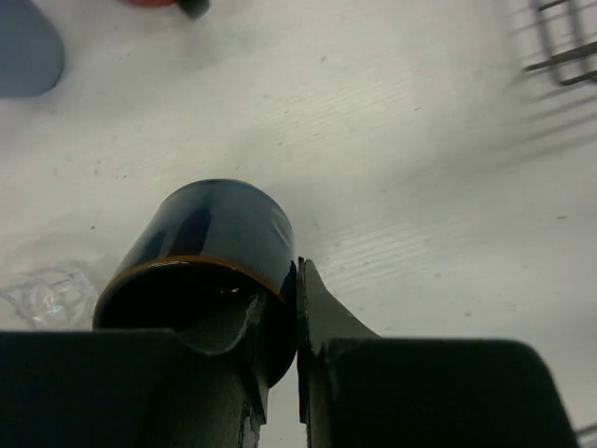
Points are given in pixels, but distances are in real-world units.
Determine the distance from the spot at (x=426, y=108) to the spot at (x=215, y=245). 7.0 inches
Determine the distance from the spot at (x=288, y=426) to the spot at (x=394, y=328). 4.0 inches
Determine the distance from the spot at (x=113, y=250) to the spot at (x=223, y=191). 5.1 inches
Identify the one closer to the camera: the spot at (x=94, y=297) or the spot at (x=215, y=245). The spot at (x=215, y=245)
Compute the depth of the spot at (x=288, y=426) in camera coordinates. 10.0 inches
